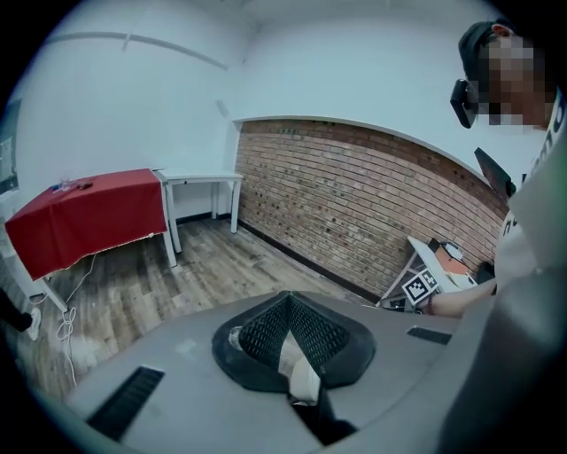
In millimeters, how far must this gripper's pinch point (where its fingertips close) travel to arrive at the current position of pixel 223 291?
1068

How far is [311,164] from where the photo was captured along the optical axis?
1.173 m

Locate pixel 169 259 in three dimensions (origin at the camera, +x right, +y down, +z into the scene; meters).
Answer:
(-0.997, 0.273, 0.920)

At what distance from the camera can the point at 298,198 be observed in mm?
1329

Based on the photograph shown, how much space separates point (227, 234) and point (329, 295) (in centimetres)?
137.4

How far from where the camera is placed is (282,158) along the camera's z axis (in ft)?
4.311

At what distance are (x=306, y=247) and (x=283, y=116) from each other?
4.394ft

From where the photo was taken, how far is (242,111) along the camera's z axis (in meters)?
1.254

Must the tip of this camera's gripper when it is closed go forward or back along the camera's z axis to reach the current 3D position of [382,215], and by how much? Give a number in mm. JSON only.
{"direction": "forward", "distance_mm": 845}

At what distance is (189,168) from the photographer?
4.199ft

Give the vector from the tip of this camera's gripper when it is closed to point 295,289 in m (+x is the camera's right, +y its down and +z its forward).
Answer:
(0.074, 0.503, 1.028)

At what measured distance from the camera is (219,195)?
1.783 metres

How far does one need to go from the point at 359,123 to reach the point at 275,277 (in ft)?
4.814

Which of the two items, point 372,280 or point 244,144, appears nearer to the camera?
point 372,280

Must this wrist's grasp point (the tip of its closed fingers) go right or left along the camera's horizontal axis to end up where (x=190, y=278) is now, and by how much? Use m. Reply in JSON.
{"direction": "left", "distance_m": 0.797}

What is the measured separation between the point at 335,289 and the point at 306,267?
390mm

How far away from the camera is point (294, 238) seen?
1470 mm

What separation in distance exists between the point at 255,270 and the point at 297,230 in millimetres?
591

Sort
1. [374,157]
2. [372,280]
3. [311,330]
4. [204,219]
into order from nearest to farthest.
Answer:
[311,330]
[374,157]
[372,280]
[204,219]

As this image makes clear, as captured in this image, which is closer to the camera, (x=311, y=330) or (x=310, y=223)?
(x=311, y=330)

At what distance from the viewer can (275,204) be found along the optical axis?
1.498 metres

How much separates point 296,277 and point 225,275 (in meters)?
0.665

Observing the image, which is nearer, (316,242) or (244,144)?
(316,242)

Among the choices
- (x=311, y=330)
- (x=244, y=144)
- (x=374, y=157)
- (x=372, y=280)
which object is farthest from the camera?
(x=244, y=144)

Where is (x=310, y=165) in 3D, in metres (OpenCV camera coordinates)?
(0.226, -0.581, 1.178)

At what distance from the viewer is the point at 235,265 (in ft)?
4.011

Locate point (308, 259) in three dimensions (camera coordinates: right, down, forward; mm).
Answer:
(245, 350, 1435)
